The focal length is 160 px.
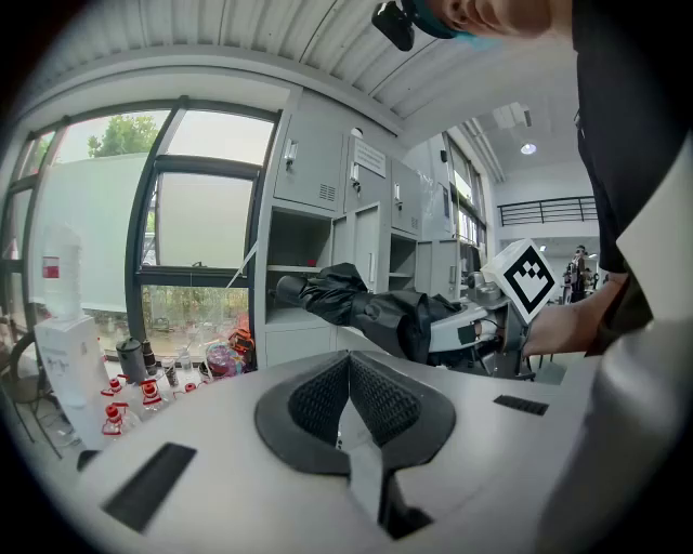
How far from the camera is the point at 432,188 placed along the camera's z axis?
4.220 feet

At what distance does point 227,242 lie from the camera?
1074 millimetres

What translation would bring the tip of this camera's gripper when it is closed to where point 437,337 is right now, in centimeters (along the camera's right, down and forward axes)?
(8.9, 1.3, 4.6)

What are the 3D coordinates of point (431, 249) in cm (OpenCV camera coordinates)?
(50.4, -15.5, 91.1)

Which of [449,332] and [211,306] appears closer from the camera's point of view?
[449,332]

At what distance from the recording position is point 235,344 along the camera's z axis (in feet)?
2.92

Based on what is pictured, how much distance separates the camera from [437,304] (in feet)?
0.61

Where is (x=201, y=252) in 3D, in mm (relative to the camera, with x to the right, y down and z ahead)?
(-1086, -169, 979)

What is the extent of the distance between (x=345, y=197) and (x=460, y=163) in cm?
489.6

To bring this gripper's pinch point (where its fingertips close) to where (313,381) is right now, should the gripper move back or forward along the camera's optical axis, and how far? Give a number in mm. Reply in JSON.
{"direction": "back", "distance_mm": 39}

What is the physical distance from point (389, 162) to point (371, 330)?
3.238ft

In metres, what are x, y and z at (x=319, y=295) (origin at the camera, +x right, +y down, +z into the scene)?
(-0.039, 0.030, 0.231)

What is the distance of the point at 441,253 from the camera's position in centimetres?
86.0

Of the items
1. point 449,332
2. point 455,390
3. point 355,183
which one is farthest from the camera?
point 355,183

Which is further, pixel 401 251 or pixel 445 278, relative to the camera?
pixel 401 251

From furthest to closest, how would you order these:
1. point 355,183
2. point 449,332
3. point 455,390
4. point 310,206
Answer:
point 355,183 → point 310,206 → point 449,332 → point 455,390

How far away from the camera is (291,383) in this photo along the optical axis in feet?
0.22

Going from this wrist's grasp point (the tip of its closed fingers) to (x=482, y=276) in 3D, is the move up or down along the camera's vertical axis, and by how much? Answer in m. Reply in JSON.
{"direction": "up", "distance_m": 0.052}

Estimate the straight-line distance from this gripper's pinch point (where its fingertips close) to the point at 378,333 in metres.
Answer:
0.07

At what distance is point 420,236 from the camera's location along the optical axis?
0.99 meters

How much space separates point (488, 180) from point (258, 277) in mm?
6918

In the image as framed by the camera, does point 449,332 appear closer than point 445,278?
Yes

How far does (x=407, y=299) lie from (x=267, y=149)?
1.59 metres

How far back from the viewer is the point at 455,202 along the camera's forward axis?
2866 millimetres

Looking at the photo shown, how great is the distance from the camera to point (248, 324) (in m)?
1.10

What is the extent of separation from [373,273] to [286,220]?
1.653 ft

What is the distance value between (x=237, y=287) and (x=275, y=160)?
2.992 ft
